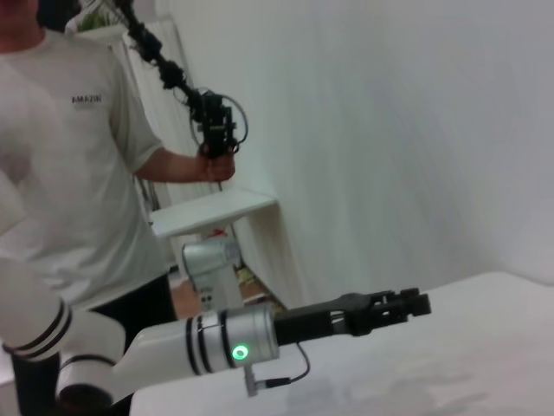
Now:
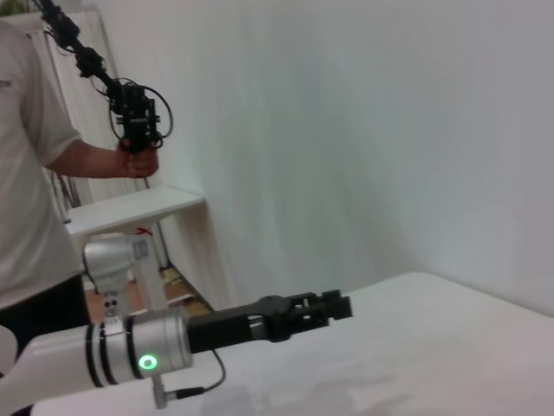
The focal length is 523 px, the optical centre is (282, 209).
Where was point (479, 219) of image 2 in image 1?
out of view
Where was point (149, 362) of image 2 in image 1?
[241, 353]
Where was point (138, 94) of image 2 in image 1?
[217, 103]
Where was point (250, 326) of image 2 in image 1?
[332, 321]
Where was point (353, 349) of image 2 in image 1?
[430, 347]
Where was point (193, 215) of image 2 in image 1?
[265, 216]
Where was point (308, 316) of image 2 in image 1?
[387, 313]
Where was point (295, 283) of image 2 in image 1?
[368, 283]
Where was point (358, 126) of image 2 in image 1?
[431, 127]
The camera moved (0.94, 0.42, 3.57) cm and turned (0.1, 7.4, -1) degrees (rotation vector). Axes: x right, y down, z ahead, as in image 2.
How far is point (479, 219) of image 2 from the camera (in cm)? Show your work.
In image 1: out of view, so can't triangulate
Depth ≈ 73.1 cm
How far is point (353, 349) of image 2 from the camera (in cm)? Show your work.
In image 1: (430, 347)
Lens distortion: small
Corrected for the turn = (430, 347) rotated by (-0.1, -7.4, 1) degrees = (357, 346)
Parallax in x = 357 − 353 = 4 px, too small to triangulate
Depth ≈ 68.7 cm
